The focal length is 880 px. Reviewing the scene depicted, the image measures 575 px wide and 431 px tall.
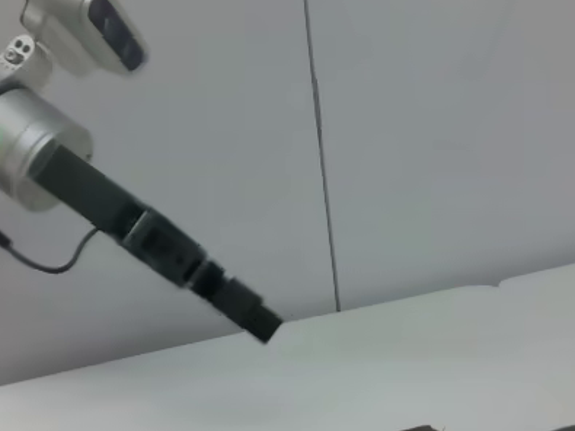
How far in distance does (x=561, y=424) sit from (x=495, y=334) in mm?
179

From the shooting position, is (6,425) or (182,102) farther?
(182,102)

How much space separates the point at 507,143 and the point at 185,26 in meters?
0.353

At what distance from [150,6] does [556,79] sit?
42.1cm

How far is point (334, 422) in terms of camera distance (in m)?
0.647

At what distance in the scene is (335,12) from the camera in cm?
84.5

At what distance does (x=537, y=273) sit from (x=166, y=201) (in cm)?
40.1

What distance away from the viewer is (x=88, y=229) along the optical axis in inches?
32.60

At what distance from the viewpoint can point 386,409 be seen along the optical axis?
2.161 feet

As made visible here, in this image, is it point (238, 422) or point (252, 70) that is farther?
point (252, 70)

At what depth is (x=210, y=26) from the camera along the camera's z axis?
32.08 inches

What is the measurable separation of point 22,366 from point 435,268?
431mm

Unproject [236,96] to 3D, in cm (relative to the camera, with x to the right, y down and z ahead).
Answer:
(-4.8, -11.2, 83.5)

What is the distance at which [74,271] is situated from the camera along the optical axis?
2.732 feet

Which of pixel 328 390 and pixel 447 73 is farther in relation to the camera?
pixel 447 73

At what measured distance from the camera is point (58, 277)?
830mm

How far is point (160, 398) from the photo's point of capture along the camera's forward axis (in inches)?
28.73

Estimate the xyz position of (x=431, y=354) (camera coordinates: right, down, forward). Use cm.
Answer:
(12.3, 11.9, 75.5)

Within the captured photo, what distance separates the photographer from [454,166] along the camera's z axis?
0.914 m

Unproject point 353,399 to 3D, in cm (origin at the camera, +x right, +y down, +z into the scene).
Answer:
(5.1, 14.3, 68.3)

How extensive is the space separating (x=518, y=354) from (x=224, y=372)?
24.9cm
